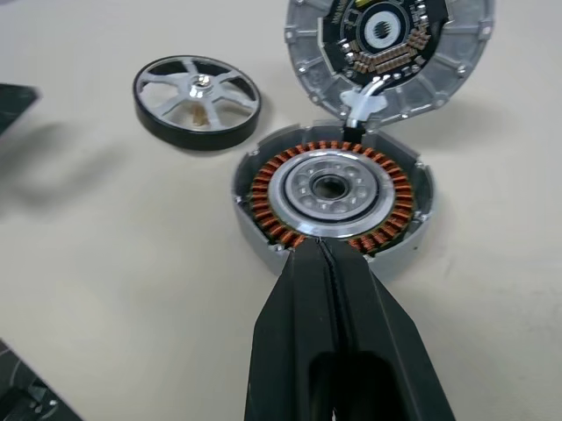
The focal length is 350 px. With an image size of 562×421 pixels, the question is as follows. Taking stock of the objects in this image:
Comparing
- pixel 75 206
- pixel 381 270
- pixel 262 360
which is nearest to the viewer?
pixel 262 360

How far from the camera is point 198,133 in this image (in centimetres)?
21.0

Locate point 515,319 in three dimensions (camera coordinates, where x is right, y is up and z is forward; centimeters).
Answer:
(9.9, -4.5, 14.2)

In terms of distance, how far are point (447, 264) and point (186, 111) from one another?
0.582ft

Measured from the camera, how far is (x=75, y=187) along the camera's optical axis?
0.708 feet

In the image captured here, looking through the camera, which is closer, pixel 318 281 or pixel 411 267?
pixel 318 281

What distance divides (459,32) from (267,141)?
0.338 ft

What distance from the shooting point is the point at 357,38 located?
172mm

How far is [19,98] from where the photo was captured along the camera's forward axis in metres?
0.186

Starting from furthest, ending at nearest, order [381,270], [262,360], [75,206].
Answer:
[75,206]
[381,270]
[262,360]

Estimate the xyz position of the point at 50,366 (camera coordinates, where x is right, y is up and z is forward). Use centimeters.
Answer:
(-9.6, -6.6, 14.6)

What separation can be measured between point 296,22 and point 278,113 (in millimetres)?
84

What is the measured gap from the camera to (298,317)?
0.207ft

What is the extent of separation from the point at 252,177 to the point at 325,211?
4.5 cm

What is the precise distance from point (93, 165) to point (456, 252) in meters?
0.223

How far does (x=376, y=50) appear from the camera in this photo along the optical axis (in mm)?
172

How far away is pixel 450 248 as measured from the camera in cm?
16.7

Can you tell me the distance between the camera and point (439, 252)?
16.6cm

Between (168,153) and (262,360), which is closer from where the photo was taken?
(262,360)

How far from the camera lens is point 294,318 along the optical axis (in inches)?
2.48

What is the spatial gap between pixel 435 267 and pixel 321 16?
0.132 m

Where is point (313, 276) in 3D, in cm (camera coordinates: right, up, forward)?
(0.8, -1.4, 7.2)

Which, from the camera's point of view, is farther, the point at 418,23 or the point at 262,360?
the point at 418,23
